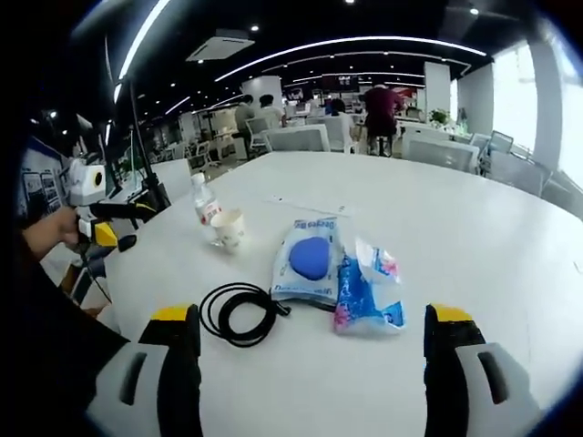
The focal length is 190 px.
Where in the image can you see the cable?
[239,312]

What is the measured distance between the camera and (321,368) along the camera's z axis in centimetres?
20.6

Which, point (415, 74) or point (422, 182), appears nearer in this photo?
point (422, 182)

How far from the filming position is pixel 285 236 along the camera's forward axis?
45.9 cm

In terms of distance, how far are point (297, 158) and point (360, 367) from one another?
101.5 centimetres

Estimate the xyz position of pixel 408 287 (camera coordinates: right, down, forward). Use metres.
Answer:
(0.180, 0.117, 0.298)

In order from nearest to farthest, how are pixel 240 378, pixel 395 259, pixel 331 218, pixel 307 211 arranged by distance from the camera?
1. pixel 240 378
2. pixel 395 259
3. pixel 331 218
4. pixel 307 211

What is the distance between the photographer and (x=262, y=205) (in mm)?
605

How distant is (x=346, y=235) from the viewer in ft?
1.445

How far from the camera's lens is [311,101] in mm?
3550

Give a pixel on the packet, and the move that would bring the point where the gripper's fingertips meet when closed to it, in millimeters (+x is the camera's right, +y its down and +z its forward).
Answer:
(307,265), offset (-12, 25, 225)

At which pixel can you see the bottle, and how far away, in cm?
(205, 212), 38.9 cm

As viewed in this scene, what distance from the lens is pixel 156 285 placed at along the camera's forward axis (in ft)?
1.107

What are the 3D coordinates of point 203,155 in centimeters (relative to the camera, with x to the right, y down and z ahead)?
(-263.6, -168.8, 413.5)

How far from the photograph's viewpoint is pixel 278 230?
0.482 m

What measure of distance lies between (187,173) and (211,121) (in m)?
3.698

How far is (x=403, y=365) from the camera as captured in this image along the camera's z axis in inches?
7.36

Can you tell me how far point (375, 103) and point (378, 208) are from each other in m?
2.317

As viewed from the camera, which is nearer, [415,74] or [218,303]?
[218,303]

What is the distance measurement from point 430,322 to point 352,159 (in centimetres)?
95.6
